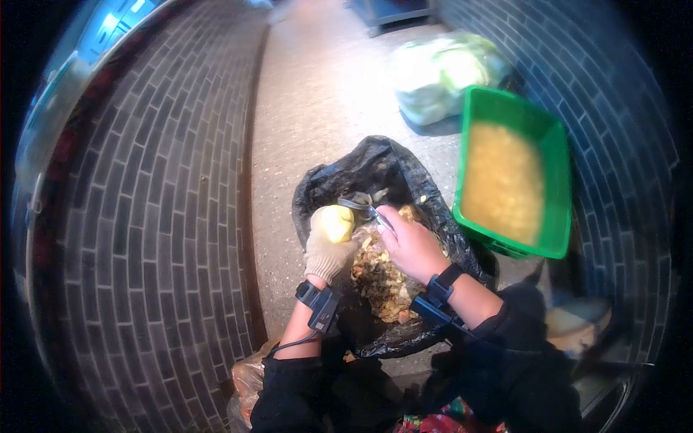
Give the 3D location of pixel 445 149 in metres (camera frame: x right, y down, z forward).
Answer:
(0.417, -0.305, 0.866)

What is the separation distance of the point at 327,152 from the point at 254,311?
83.2 centimetres

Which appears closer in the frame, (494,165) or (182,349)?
(182,349)

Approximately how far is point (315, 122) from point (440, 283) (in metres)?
1.100

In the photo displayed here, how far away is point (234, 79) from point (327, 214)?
4.503 feet

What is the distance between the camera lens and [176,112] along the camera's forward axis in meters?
0.660

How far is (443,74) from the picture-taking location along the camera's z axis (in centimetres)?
64.0

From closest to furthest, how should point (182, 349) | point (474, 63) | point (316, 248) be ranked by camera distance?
point (316, 248) → point (182, 349) → point (474, 63)

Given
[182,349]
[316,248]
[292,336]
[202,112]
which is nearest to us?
[292,336]

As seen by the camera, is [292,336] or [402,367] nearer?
[292,336]

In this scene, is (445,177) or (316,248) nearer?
(316,248)

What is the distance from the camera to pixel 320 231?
39.9 cm

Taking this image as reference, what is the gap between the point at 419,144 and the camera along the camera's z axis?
0.913 m

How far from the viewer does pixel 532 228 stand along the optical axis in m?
0.578

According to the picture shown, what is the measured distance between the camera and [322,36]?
1322 mm

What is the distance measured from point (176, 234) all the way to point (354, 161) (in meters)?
0.671

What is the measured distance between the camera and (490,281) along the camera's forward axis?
0.640 metres

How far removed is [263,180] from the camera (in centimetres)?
114.2

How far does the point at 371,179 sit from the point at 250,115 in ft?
3.603

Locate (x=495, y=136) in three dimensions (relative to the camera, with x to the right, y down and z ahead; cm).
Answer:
(55.6, -31.7, 66.5)

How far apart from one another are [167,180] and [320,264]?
0.712 metres

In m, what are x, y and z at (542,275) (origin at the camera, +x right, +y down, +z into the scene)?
(0.822, 0.239, 0.648)

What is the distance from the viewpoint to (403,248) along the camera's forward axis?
303mm
